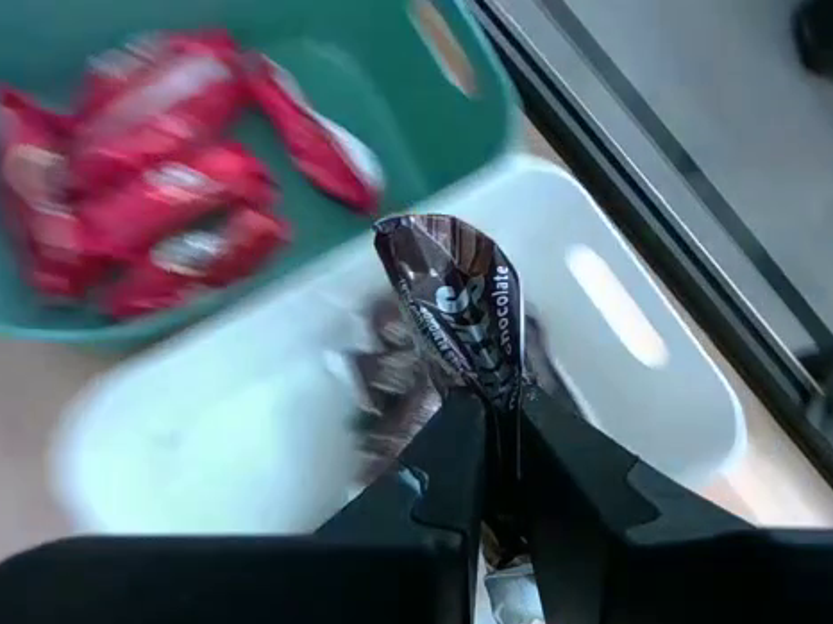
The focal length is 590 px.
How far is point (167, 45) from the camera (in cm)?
24.6
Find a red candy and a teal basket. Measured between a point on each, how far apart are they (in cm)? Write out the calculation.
Red candy: at (218, 177), depth ≈ 24.1 cm
Teal basket: at (390, 61), depth ≈ 28.3 cm
Offset across the image ≈ 9.4 cm
Depth offset = 28.3 - 24.1 = 4.2 cm
Straight-line distance = √(offset across the image² + depth offset²) = √(9.4² + 4.2²) = 10.3 cm
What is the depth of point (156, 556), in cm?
3.5
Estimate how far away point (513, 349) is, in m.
0.109
